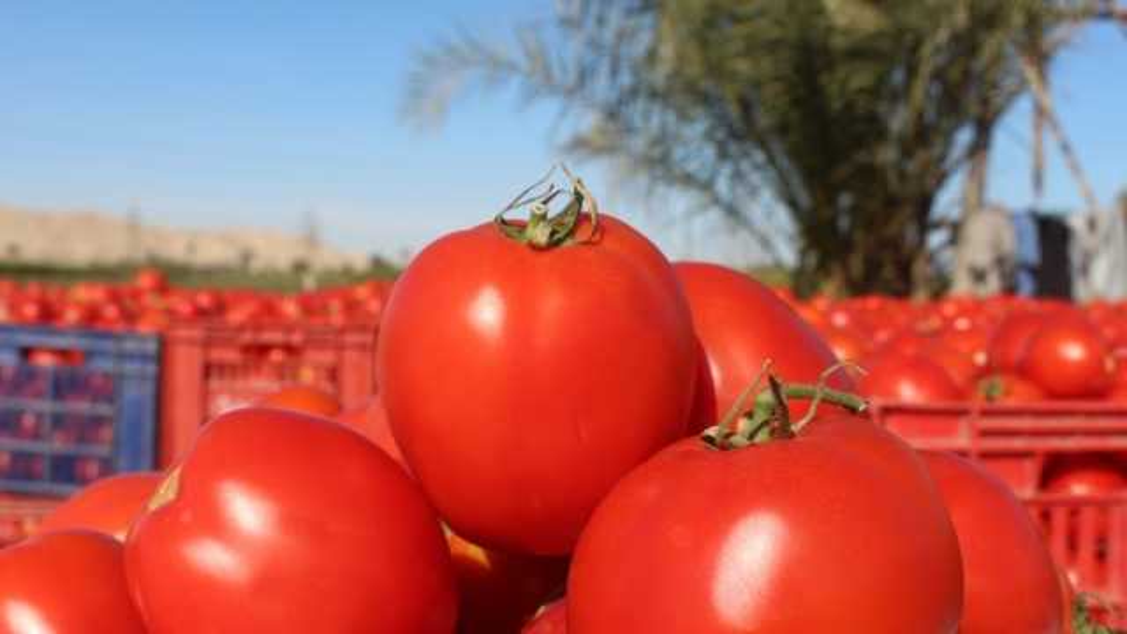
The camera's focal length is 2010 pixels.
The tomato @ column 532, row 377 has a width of 7.2 cm.
